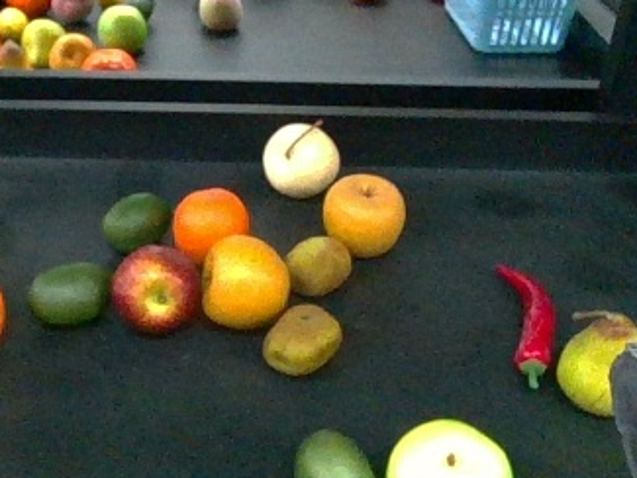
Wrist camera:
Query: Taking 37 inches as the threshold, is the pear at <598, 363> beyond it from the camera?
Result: no
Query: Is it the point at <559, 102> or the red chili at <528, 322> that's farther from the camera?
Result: point at <559, 102>
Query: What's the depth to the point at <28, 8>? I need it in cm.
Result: 147.9
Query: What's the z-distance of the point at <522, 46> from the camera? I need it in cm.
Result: 143.4
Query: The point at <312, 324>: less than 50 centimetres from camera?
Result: no
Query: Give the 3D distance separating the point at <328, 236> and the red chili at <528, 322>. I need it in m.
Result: 0.228
